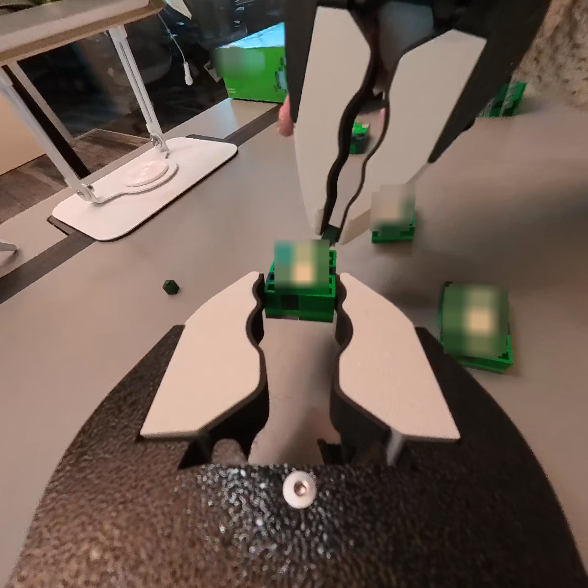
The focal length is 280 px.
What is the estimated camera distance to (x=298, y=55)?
11.9 centimetres

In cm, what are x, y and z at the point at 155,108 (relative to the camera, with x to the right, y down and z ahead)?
(-133.5, -179.5, 271.4)

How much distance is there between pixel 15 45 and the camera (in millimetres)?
228

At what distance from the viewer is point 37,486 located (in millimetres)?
158

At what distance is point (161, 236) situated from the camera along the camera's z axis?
0.972ft

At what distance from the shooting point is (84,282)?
0.269 m

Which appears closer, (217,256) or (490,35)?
(490,35)

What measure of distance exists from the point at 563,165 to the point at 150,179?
447 millimetres

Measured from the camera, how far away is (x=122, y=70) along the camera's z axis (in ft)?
8.945

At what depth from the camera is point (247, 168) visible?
36.1cm

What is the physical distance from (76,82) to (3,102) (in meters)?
0.674

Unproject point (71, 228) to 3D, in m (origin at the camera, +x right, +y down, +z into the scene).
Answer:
(-0.271, -0.080, 0.342)

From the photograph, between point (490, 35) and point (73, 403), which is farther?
point (73, 403)

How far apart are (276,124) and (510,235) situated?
370 millimetres

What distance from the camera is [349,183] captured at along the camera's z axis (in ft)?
0.974

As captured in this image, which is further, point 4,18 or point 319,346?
point 4,18

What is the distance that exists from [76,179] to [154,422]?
38.5 centimetres
